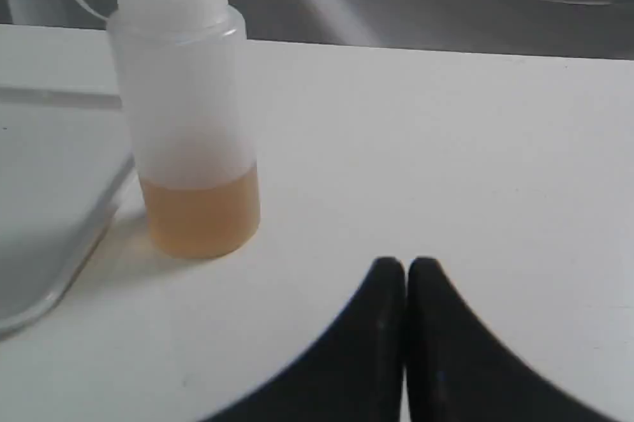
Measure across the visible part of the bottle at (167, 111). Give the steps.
Actual size ≈ 6.3 cm
Endpoints: (127, 120), (240, 97)
Apparent size = sqrt((240 - 127)^2 + (120 - 97)^2) = 115 px
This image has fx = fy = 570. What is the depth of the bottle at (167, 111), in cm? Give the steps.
Distance = focal length * actual size / apparent size = 570 * 6.3 / 115 = 31.2 cm
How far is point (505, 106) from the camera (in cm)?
60.1
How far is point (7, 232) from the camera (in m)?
0.370
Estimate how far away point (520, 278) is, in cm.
38.8
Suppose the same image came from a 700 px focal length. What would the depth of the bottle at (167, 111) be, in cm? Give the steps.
Distance = focal length * actual size / apparent size = 700 * 6.3 / 115 = 38.3 cm
